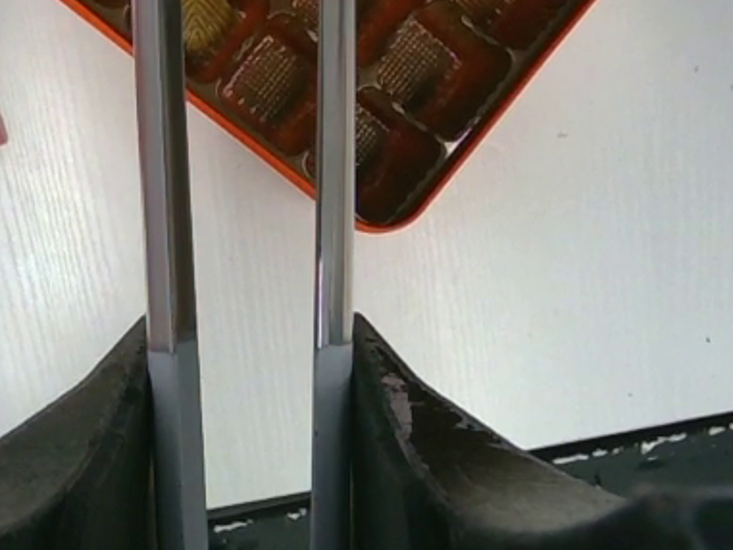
Point (303, 518) sits 40.6 cm from the camera.
Point (20, 389) sits 36.1 cm from the camera.
Point (403, 108) sits 33.6 cm from the camera.
